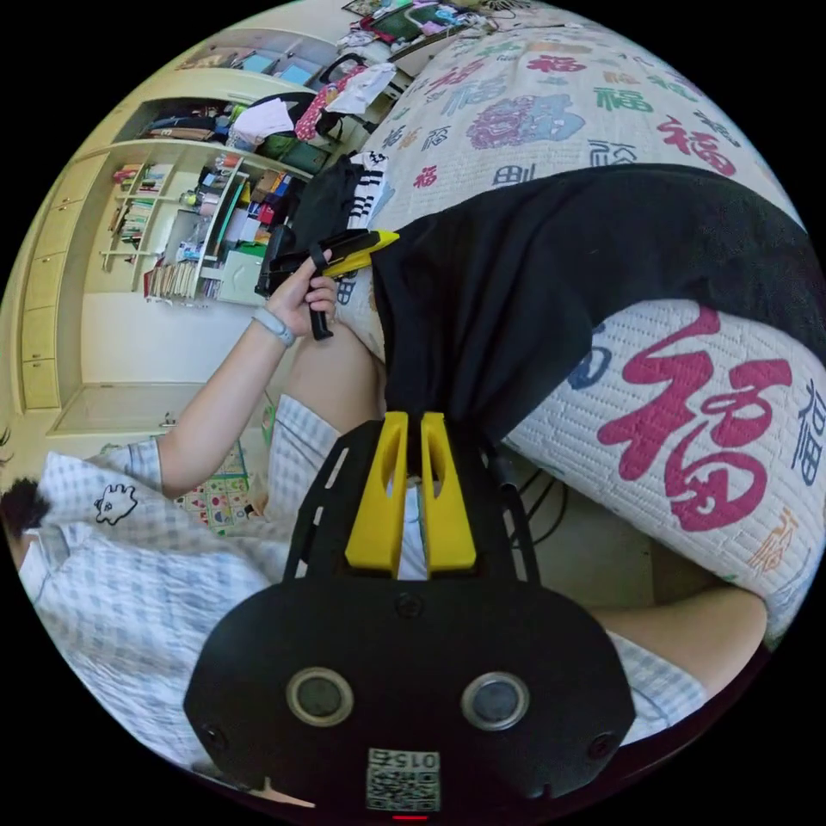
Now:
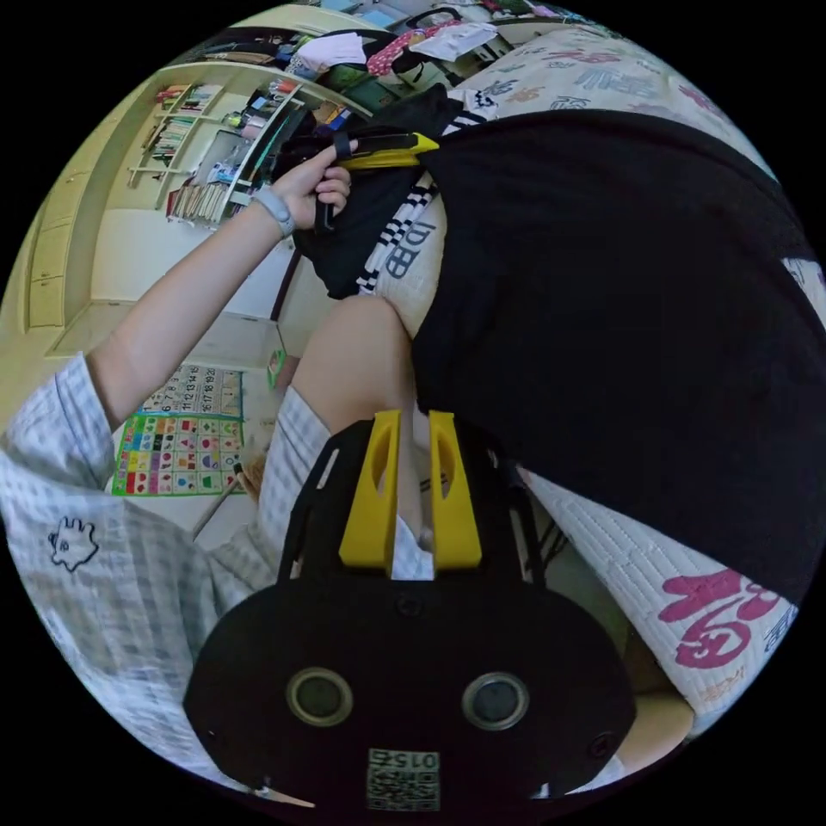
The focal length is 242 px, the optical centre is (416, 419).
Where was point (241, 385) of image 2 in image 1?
[240, 445]
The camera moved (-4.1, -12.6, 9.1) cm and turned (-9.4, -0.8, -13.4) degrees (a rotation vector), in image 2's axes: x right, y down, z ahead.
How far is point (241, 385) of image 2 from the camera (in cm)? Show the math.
Match in image 1: (240, 445)
Lens distortion: too large to triangulate
Estimated depth ≈ 152.2 cm
